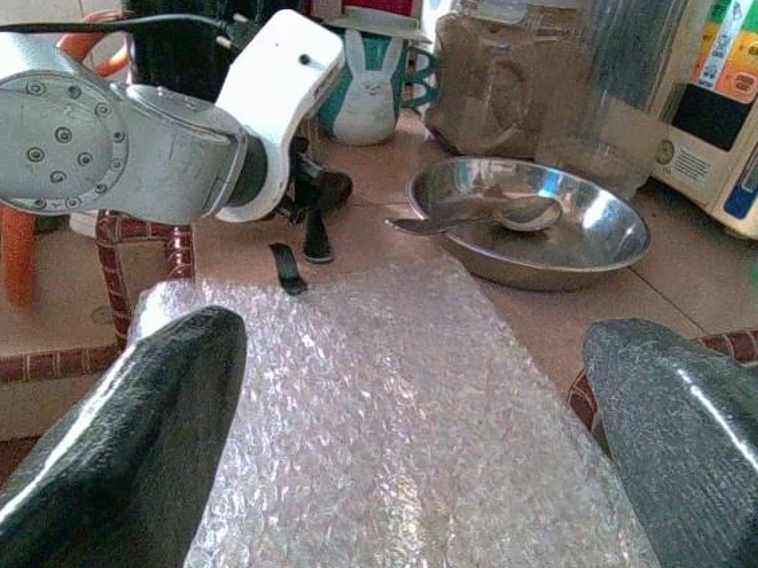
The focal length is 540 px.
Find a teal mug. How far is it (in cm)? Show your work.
Position in the image: (359, 115)
Edge pixels: (365, 145), (398, 37)
Size in pixels = sqrt((398 - 365)**2 + (145 - 37)**2) = 113 px
Real size ~ 9.7 cm
Depth = focal length * real size / size in pixels = 540 * 9.7 / 113 = 46.4 cm
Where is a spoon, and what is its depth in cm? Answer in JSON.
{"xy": [531, 213], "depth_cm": 39.3}
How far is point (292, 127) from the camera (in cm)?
28.8
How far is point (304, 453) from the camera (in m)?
0.203
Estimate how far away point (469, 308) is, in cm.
28.3
